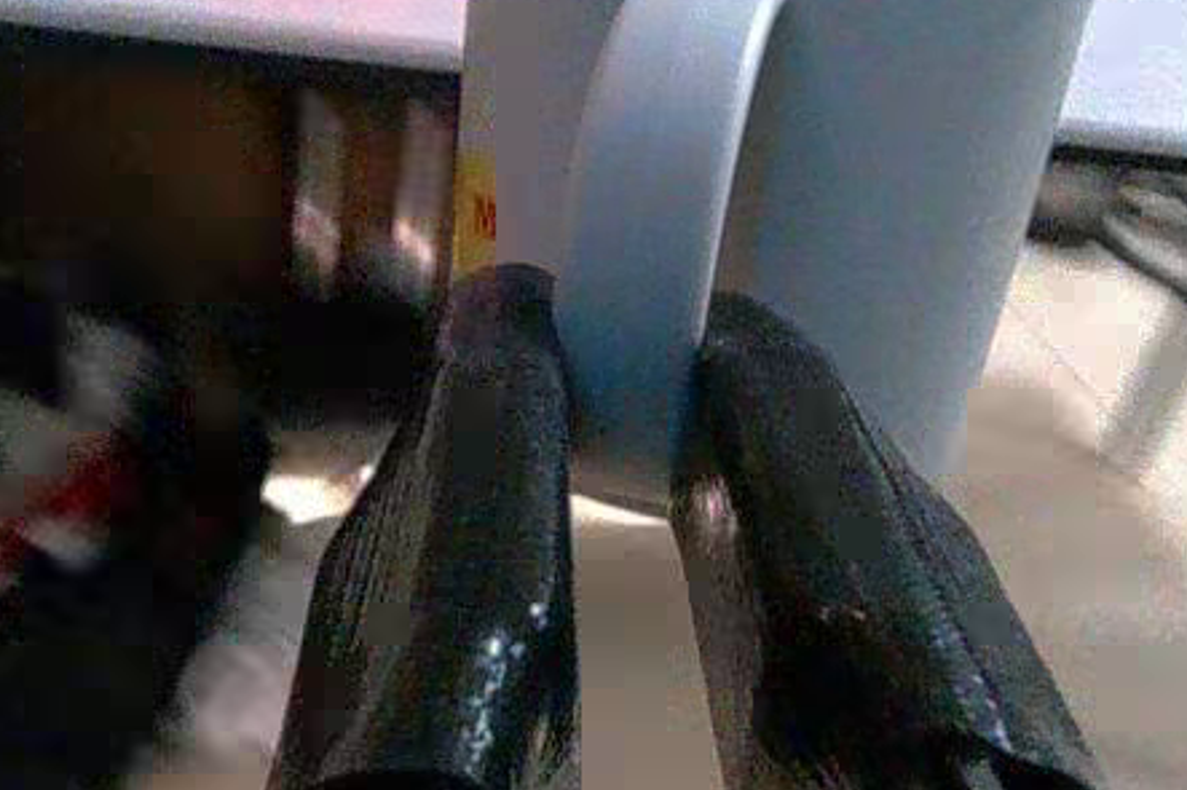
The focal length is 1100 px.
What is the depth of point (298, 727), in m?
0.06
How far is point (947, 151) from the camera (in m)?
0.11
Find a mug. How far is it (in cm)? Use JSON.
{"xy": [840, 6], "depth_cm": 10.3}
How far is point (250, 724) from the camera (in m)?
0.92
